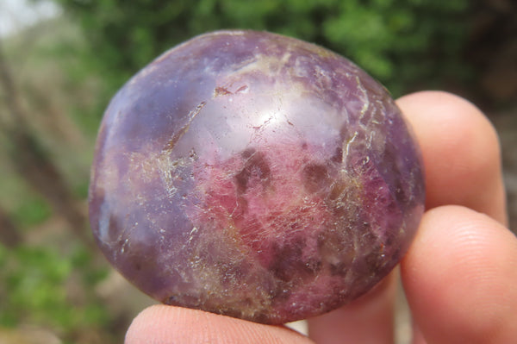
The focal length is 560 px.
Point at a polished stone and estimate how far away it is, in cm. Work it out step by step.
Pixel: (255, 178)
Endpoints: (92, 168), (423, 189)
Span in pixels = √((423 - 92)² + (189 - 168)²) = 332 px
True span ≈ 4.5 cm
Distance from the camera = focal length × true span / span in pixels = 560 × 4.5 / 332 = 7.6 cm
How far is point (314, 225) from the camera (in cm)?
7.4
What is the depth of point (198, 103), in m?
0.077
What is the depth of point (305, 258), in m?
0.075
